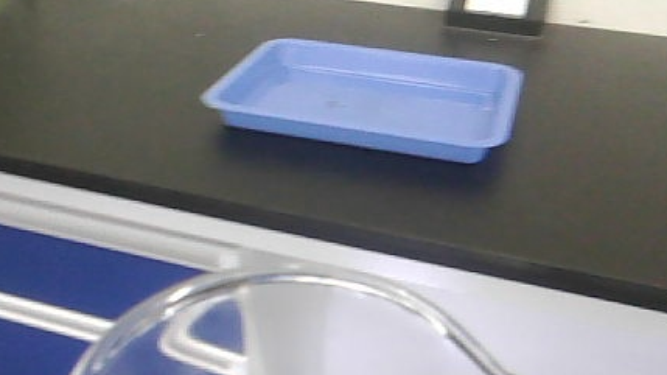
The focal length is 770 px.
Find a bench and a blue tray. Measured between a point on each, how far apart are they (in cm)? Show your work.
Bench: at (666, 143), depth ≈ 84.8 cm
Blue tray: at (369, 100), depth ≈ 92.9 cm
Offset in the image plane ≈ 32.4 cm
Depth offset = 92.9 - 84.8 = 8.1 cm
Distance = sqrt(offset in the image plane^2 + depth offset^2) = sqrt(32.4^2 + 8.1^2) = 33.4 cm
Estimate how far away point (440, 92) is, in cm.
95.6
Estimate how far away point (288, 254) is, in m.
0.729
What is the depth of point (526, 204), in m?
0.729
